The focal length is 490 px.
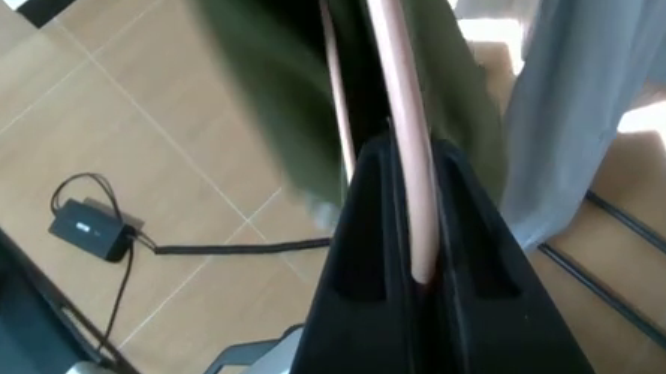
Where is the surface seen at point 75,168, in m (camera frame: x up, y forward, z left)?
(0.053, 1.417, 0.713)

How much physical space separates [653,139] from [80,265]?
1.399m

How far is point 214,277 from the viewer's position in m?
1.183

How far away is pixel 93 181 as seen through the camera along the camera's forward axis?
1.385 meters

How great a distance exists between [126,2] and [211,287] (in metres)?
1.008

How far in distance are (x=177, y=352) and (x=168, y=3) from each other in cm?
104.8

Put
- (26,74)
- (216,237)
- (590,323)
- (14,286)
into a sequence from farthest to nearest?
(26,74), (216,237), (590,323), (14,286)

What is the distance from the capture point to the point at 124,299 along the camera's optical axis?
1231mm

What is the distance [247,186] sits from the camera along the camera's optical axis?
1242mm

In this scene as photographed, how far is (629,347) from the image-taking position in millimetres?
877

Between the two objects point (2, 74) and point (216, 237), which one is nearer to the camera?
point (216, 237)

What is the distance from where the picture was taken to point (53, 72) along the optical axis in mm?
1574

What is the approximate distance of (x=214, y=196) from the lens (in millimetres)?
1259

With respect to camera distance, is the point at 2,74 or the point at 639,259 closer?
the point at 639,259

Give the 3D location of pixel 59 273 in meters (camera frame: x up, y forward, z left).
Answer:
(-0.219, 1.308, 0.695)

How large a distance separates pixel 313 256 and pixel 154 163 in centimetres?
53.2

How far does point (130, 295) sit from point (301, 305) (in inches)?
17.22

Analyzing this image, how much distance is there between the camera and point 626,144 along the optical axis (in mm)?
994

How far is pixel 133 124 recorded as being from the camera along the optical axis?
141.4 centimetres

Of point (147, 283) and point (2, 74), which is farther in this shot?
point (2, 74)

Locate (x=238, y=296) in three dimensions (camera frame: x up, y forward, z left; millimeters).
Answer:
(-253, 1149, 212)

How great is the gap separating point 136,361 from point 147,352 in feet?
0.102

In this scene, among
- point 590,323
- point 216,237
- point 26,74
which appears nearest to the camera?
point 590,323
